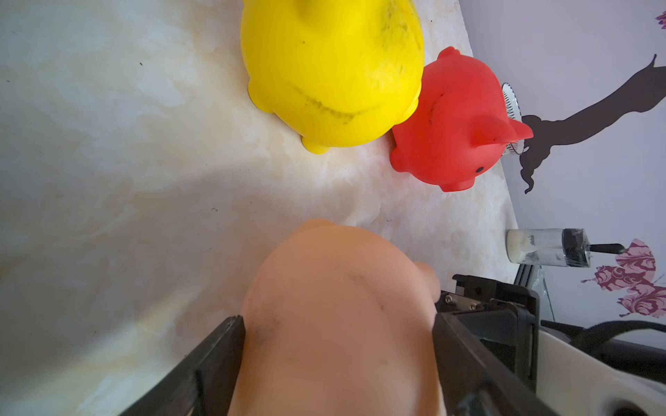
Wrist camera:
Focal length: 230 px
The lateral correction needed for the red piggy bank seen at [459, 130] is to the right.
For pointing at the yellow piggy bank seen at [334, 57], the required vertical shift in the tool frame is up.
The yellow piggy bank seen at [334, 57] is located 114 millimetres from the end effector's fingertips.
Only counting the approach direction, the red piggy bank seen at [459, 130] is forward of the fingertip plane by 138 millimetres.
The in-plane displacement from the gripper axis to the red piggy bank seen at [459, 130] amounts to 105 millimetres to the right and 48 millimetres up.
